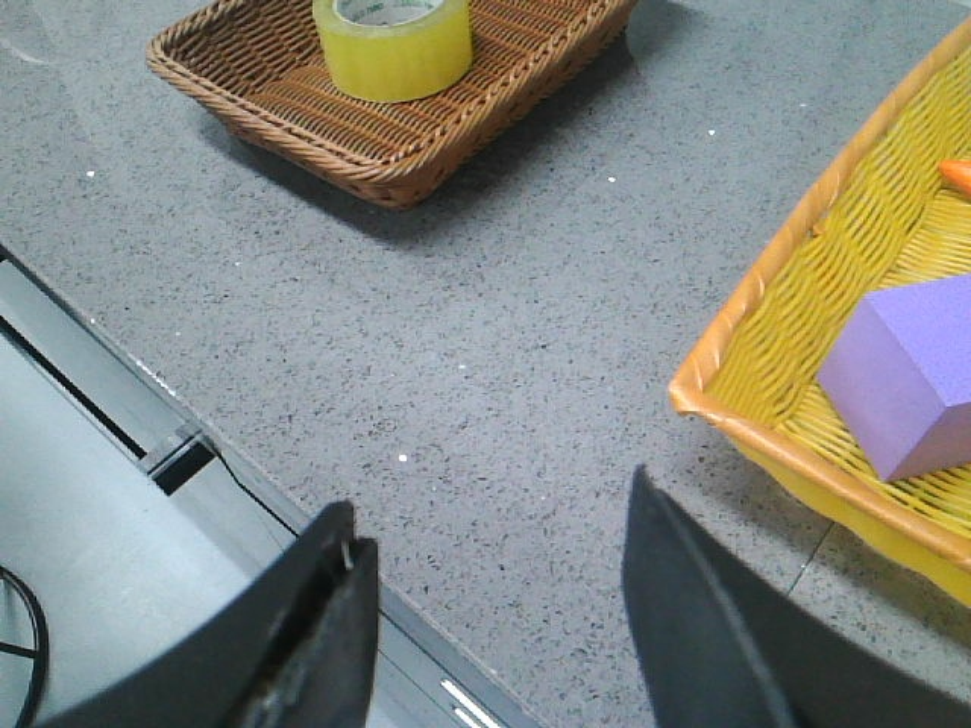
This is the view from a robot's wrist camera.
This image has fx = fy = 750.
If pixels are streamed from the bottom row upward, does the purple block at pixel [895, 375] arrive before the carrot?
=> yes
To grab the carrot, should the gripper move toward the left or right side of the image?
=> right
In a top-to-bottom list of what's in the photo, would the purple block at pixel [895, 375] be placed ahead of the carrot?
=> no
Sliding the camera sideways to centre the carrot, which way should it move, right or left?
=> right
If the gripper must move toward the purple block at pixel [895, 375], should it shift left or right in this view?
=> right
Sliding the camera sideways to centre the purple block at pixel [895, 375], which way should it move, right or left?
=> right
